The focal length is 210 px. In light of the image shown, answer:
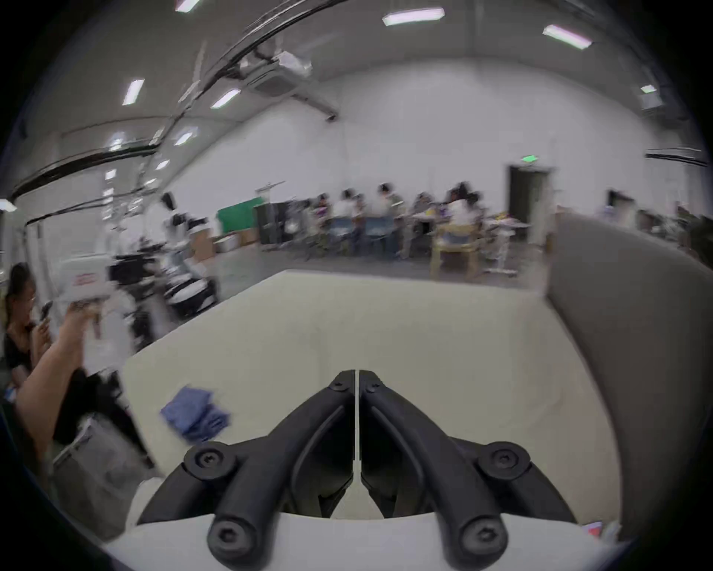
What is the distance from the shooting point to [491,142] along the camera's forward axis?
396.5cm

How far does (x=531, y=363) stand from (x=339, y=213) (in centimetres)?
358.6

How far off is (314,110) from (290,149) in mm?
1628

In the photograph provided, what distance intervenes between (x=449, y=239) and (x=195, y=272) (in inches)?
133.75

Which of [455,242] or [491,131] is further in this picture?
[491,131]

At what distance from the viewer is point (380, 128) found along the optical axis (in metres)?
4.984

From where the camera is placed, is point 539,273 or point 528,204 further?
point 528,204

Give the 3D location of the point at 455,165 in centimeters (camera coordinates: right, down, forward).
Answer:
(265.5, -320.9, 465.3)

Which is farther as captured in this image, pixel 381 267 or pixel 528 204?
pixel 528 204

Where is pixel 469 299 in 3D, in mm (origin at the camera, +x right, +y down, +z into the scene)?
(612, 72, 1034)

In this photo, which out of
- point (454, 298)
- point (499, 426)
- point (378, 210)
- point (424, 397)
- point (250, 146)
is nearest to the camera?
point (499, 426)

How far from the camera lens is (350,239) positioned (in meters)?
3.830

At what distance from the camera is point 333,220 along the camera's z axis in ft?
12.186

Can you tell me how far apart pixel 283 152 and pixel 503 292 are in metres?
8.105

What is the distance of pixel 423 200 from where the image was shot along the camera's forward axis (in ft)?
13.498

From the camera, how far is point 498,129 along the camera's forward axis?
3.719 m

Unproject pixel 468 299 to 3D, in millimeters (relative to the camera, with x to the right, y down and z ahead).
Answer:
(604, 74, 1036)

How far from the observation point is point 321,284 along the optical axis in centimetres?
139.7

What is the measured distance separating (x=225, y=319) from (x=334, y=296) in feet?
2.098

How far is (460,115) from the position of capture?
3.975 metres

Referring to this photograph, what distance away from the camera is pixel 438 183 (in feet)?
16.530

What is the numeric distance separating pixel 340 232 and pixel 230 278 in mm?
2266

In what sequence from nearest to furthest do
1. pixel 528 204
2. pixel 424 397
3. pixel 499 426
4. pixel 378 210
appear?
pixel 499 426 < pixel 424 397 < pixel 378 210 < pixel 528 204
